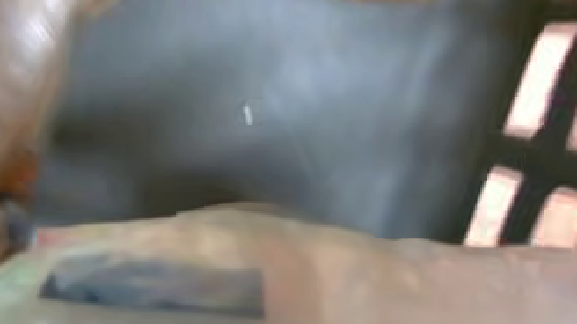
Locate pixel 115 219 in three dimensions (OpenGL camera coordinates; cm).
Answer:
(-4.6, -1.5, -15.0)

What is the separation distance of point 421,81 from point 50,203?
0.104 meters

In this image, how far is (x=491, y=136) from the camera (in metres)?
0.147

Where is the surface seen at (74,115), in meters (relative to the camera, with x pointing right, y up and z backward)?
(-0.055, 0.012, -0.144)

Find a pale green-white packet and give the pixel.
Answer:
[333, 319]

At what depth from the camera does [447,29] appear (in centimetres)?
15.5

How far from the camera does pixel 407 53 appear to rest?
0.155 meters

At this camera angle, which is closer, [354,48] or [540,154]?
[540,154]

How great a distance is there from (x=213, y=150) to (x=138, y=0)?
0.139 ft

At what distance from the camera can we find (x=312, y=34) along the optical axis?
5.96 inches

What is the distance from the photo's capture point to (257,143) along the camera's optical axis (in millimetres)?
152

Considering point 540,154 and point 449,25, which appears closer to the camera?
point 540,154

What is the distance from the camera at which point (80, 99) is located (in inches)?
5.63

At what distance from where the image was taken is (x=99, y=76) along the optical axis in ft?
0.469

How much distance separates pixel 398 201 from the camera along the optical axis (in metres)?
0.159

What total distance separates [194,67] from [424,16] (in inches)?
2.47
